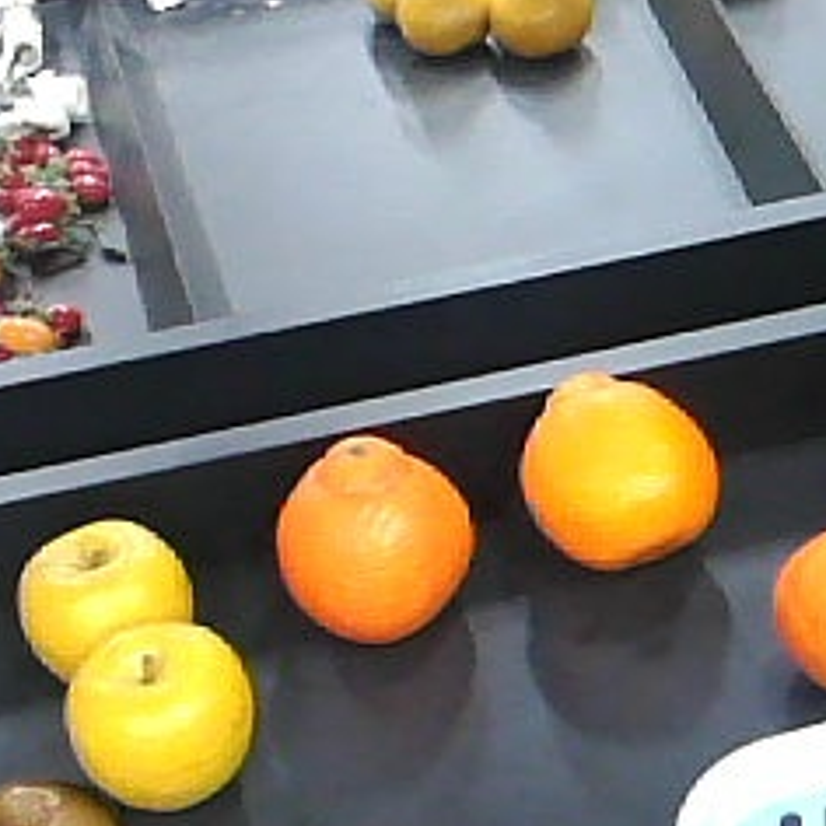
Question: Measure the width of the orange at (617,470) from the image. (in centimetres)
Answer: 9.2 cm

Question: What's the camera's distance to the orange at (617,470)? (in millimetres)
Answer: 790 mm

